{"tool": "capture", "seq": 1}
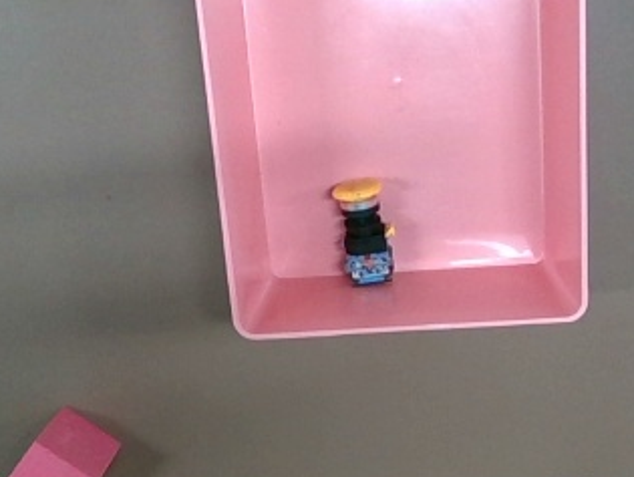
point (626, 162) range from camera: 58.2 cm
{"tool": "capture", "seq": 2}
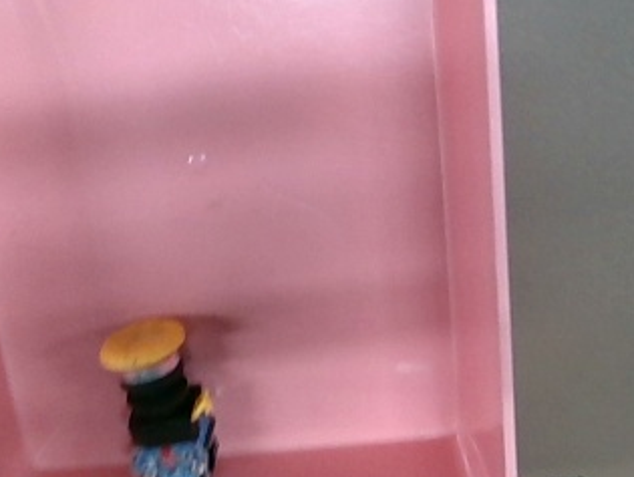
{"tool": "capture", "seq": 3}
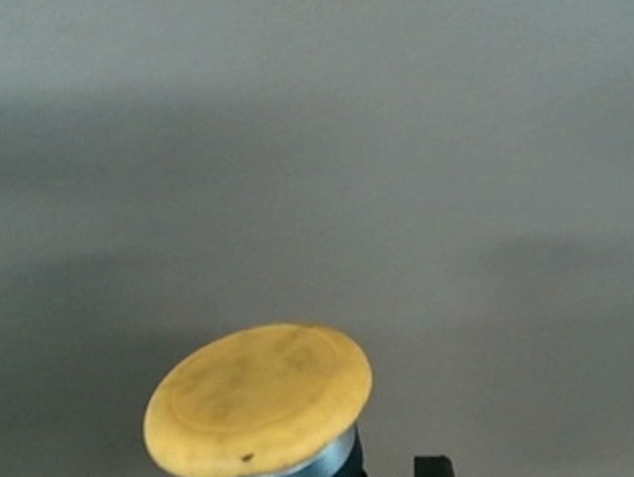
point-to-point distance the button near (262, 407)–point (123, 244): 15.9 cm
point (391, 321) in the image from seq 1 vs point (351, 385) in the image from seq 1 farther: point (351, 385) in the image from seq 1
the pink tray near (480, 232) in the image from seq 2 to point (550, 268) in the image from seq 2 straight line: 9.3 cm
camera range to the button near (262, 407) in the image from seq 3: 13.0 cm
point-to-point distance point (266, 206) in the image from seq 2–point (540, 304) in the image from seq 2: 13.8 cm
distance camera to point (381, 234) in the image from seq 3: 26.6 cm
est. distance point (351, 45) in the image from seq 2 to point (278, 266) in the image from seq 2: 10.7 cm
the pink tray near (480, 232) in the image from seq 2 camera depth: 28.5 cm
